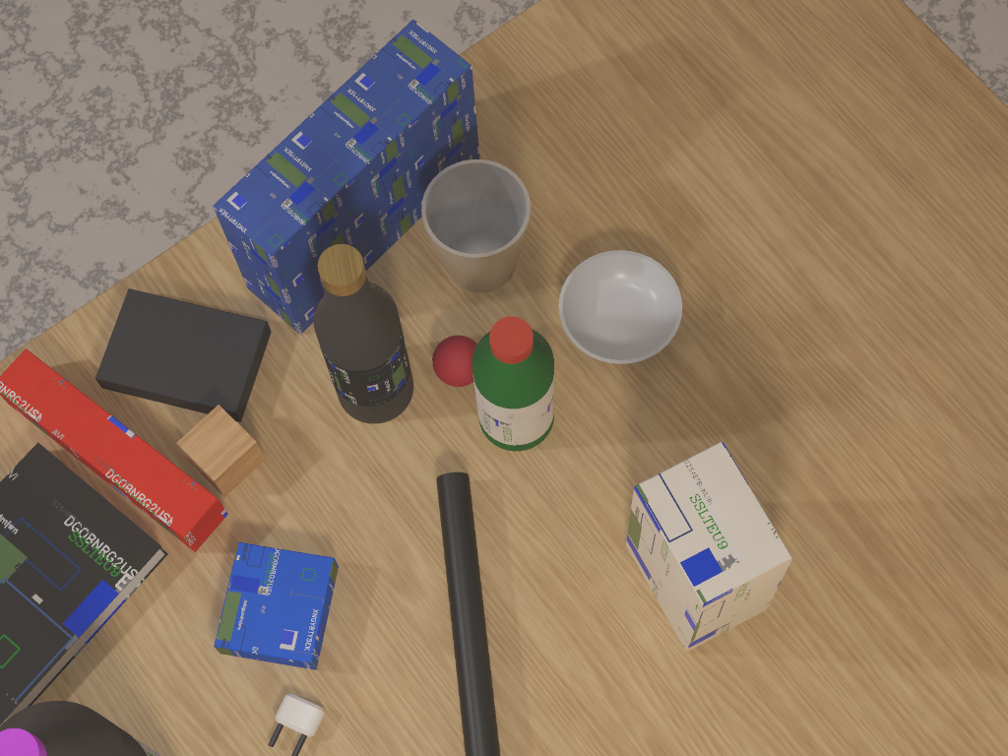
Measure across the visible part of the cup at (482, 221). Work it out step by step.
Actual span ≈ 10.1 cm
Endpoints: (453, 164), (510, 277)
Span in pixels = sqrt((510 - 453)^2 + (277 - 164)^2) = 127 px
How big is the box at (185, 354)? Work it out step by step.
Actual span ≈ 11.9 cm
Endpoints: (110, 336), (257, 372)
Span in pixels = sqrt((257 - 110)^2 + (372 - 336)^2) = 151 px
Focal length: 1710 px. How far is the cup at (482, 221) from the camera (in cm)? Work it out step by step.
Depth = focal length * actual span / span in pixels = 1710 * 10.1 / 127 = 136.0 cm
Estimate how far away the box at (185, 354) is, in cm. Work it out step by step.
Depth = focal length * actual span / span in pixels = 1710 * 11.9 / 151 = 134.8 cm
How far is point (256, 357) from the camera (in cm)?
132.9
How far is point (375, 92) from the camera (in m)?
1.258
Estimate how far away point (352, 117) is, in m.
1.251
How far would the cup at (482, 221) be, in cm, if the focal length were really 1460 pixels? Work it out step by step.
Depth = focal length * actual span / span in pixels = 1460 * 10.1 / 127 = 116.1 cm
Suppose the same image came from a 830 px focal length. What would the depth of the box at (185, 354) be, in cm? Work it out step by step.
Depth = focal length * actual span / span in pixels = 830 * 11.9 / 151 = 65.4 cm
